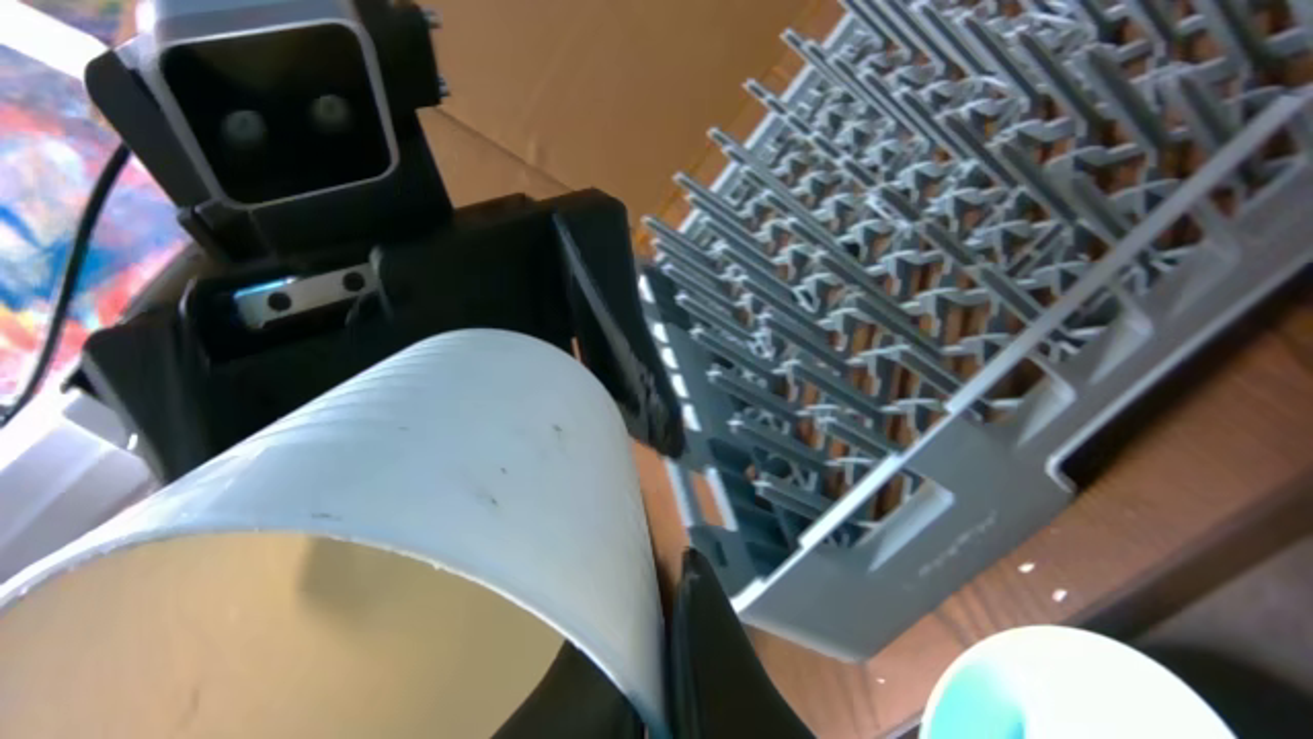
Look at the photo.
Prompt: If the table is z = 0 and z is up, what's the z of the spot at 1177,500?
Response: About 0 millimetres.

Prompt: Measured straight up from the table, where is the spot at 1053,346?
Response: About 83 millimetres.

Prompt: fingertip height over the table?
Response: About 277 millimetres.

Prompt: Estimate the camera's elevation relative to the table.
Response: About 331 millimetres.

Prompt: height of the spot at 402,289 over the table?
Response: About 319 millimetres.

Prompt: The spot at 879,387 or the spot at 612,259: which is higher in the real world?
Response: The spot at 612,259.

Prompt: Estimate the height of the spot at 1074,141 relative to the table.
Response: About 22 millimetres.

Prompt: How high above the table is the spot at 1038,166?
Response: About 30 millimetres.

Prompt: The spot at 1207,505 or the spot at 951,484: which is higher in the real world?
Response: The spot at 951,484.

